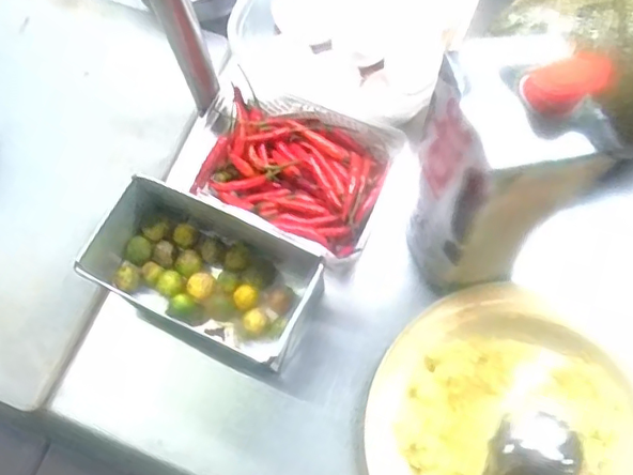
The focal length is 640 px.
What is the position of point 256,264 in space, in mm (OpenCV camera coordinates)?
(-47, 21, 497)

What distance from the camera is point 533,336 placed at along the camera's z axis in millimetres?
453

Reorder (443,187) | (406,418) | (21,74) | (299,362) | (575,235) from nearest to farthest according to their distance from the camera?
(443,187) < (406,418) < (299,362) < (21,74) < (575,235)

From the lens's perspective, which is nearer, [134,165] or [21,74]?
[134,165]

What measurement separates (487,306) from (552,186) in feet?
0.439

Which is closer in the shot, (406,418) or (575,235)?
(406,418)

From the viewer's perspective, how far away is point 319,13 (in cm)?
53.9

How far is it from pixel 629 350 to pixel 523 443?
1.168ft

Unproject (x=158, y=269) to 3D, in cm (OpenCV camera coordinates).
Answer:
(-12.4, 2.5, 49.9)

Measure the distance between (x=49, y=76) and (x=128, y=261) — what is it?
0.699 ft

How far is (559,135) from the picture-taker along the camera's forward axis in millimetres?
319

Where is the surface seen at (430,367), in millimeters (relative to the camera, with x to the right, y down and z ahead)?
(80, 91, 448)

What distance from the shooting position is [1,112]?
56.7 centimetres

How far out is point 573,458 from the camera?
32.9 centimetres

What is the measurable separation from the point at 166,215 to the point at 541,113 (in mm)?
306

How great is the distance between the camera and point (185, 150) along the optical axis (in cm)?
52.5

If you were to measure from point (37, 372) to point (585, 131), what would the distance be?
41.7 centimetres

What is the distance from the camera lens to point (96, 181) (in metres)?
0.523

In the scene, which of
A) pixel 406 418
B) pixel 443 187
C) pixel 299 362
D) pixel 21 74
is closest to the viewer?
pixel 443 187

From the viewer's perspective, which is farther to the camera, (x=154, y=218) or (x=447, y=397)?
(x=154, y=218)

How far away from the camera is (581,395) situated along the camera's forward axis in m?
0.441

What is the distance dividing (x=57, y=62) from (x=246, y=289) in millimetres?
297

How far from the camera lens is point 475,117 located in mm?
320
